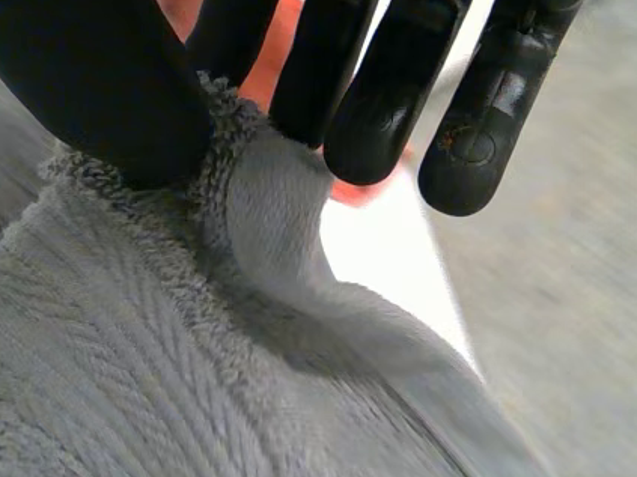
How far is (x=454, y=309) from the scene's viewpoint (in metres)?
0.71

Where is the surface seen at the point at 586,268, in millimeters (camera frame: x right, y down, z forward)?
(283, 31, 650)

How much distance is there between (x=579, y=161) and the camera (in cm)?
70.3

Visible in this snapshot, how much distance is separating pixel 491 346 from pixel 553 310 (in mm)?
76

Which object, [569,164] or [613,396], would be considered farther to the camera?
[569,164]

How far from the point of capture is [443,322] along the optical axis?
2.130 feet

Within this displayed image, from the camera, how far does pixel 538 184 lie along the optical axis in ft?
2.37

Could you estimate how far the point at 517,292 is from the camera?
2.242 ft

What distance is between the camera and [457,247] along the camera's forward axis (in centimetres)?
74.9

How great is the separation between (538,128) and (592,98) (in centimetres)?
6.9

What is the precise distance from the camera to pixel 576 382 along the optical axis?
612 mm

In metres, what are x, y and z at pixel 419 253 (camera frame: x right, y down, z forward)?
(0.115, 0.016, 0.695)

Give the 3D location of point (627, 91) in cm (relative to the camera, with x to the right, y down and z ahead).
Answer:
(36.0, -17.3, 70.5)

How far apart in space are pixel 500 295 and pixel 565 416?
0.14 meters

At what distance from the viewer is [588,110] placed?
724mm

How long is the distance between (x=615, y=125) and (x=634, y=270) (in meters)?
0.18

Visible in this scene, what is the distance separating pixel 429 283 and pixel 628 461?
242 millimetres

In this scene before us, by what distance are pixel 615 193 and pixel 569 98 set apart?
148mm

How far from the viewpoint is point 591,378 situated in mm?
606
